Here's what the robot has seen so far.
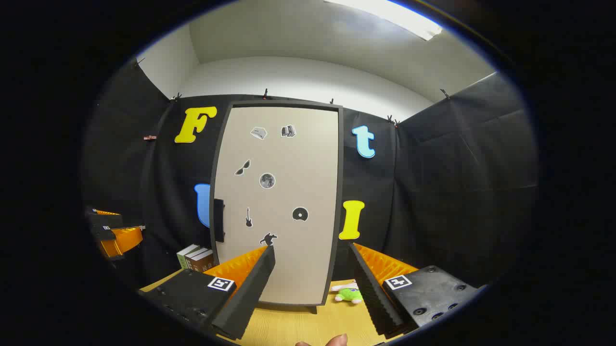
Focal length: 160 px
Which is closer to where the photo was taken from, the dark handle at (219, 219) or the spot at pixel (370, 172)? dark handle at (219, 219)
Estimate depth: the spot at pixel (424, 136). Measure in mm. 696
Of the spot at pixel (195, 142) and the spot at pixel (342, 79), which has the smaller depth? spot at pixel (195, 142)
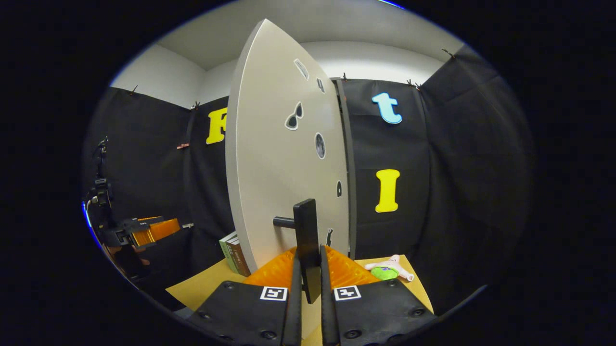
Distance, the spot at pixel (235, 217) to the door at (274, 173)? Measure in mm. 58
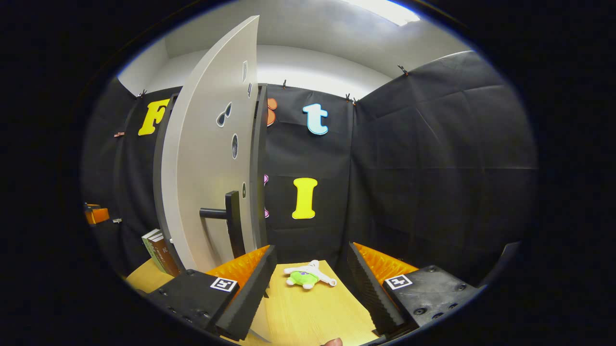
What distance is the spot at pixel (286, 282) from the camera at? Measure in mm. 500
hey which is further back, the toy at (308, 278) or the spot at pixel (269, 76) spot at pixel (269, 76)
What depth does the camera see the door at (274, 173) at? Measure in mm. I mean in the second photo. 141
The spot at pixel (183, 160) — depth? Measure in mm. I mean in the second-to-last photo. 849
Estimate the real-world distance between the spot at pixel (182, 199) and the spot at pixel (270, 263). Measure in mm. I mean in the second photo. 1178
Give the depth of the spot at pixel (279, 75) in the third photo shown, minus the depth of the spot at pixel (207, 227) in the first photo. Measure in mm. 131
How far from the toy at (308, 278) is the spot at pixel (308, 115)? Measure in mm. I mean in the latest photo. 981
